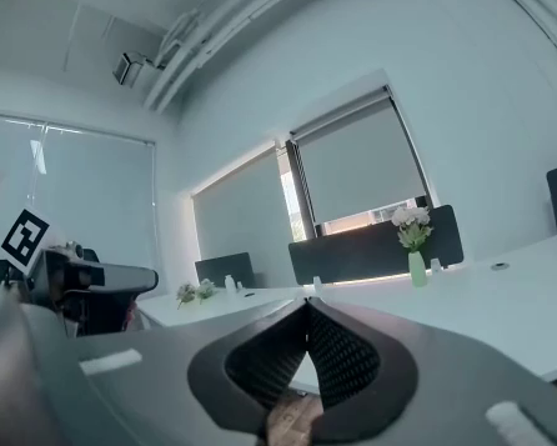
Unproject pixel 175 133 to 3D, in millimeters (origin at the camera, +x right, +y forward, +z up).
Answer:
(-1269, 2052, 1038)

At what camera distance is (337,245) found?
2.711 feet

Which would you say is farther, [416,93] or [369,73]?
[369,73]

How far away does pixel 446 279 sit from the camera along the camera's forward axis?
47.8 cm

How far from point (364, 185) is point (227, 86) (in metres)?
1.486

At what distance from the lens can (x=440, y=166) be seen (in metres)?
0.579

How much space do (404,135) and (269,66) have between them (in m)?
1.094

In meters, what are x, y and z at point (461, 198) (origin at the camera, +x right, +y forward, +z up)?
(0.726, 0.537, 0.089)

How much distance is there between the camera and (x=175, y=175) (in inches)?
78.81

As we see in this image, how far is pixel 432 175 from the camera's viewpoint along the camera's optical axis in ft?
1.971

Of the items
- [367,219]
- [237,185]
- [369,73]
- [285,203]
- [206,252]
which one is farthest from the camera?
[206,252]

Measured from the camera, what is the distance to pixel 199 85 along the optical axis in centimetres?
184.5

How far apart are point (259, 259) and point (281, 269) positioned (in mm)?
218

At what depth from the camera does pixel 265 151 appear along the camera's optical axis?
4.460 feet

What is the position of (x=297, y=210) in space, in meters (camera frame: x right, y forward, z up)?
(0.132, 1.297, 0.086)

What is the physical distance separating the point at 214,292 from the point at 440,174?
5.037 feet

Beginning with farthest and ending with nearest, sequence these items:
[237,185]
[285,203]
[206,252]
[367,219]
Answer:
[206,252] → [237,185] → [285,203] → [367,219]

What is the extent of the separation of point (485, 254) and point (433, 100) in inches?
27.95

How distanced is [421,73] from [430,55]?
0.408 feet

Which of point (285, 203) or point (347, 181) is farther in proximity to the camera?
point (285, 203)

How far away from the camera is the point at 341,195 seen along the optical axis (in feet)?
3.489

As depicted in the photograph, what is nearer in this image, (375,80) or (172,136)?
(375,80)

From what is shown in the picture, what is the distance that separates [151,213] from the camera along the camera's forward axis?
1.788 m
